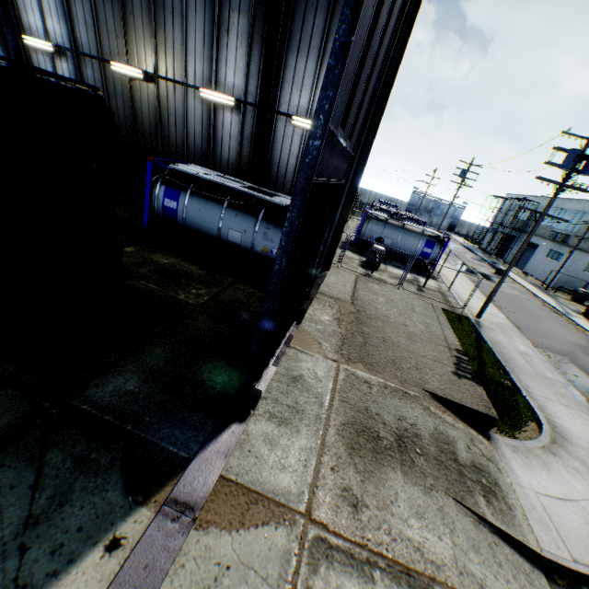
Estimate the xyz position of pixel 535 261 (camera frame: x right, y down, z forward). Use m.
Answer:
(31.26, -4.24, 38.25)

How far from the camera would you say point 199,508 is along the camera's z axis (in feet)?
13.2

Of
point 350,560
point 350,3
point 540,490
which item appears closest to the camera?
point 350,3

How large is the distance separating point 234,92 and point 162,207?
579 centimetres

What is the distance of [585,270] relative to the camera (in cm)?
3253

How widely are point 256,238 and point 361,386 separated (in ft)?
22.4

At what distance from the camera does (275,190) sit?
1430cm

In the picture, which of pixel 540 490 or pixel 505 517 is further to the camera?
pixel 540 490

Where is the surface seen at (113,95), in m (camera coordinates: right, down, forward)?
(-8.74, -9.63, 14.23)

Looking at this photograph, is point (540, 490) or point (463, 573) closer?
point (463, 573)

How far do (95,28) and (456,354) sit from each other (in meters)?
20.1

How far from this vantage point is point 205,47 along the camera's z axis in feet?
39.3

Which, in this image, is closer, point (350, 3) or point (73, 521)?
point (350, 3)

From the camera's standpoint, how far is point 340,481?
5008 mm

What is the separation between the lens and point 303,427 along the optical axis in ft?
19.0

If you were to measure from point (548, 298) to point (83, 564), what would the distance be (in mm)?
36921

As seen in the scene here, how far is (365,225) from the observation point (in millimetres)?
23906

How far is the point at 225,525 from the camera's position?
3975 millimetres

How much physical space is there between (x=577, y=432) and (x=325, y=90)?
1235 centimetres

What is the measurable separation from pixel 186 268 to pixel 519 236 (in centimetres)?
5102

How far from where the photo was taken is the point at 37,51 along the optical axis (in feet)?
46.8

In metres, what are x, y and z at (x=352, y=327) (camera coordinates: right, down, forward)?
(2.04, 1.14, 10.27)

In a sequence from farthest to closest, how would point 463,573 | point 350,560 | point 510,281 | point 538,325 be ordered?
point 510,281
point 538,325
point 463,573
point 350,560
